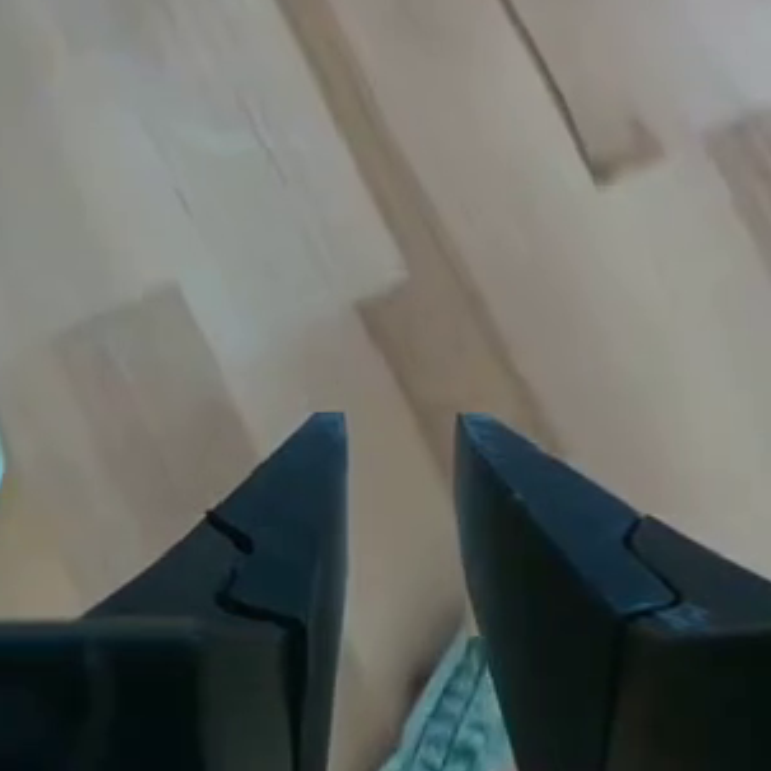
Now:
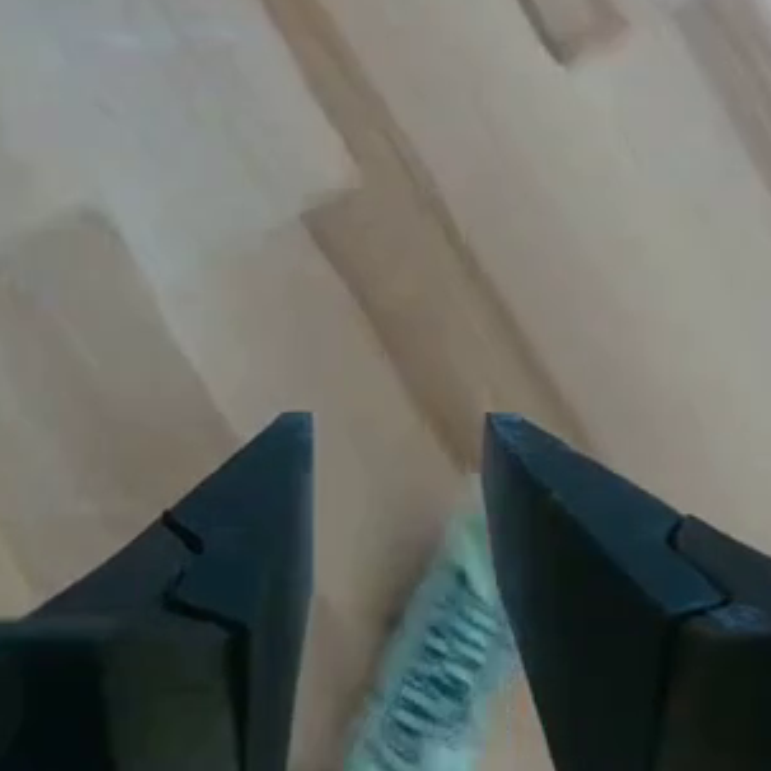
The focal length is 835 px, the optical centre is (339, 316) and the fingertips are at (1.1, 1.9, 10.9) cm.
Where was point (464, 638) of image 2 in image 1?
[476, 708]
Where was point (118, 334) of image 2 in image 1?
[185, 402]
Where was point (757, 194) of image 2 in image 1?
out of view
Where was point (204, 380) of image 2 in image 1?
[258, 446]
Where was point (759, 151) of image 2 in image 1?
out of view
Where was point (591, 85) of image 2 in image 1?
[625, 202]
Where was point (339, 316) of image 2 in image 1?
[382, 396]
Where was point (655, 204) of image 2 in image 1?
[678, 314]
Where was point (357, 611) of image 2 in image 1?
[383, 685]
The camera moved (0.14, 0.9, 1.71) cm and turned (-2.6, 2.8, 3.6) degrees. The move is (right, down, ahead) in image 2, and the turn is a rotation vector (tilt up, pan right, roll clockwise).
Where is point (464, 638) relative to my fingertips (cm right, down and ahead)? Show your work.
Match in image 1: (476, 708)
Lens distortion: small, but the shift is too small to rely on once the turn is undone
Depth by eye ≈ 14.9 cm
Right of the camera = (x − centre x) × depth ÷ focal length = (464 − 339) × 14.9 ÷ 835 = 2.2 cm
Down from the camera = (y − centre y) × depth ÷ focal length = (638 − 316) × 14.9 ÷ 835 = 5.7 cm
From the fingertips = (right, down, depth) − fingertips = (2.2, 5.7, 14.9) − (1.1, 1.9, 10.9) = (1.1, 3.8, 4.0) cm
Between the fingers? no
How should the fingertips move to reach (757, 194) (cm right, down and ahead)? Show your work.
Match in image 1: out of view, so can't triangulate
Depth by eye ≈ 15.9 cm
Right of the camera = (x − centre x) × depth ÷ focal length = (757 − 339) × 15.9 ÷ 835 = 8.0 cm
Down from the camera = (y − centre y) × depth ÷ focal length = (194 − 316) × 15.9 ÷ 835 = -2.3 cm
From the fingertips = (right, down, depth) − fingertips = (8.0, -2.3, 15.9) − (1.1, 1.9, 10.9) = (6.9, -4.2, 5.0) cm
Between the fingers? no
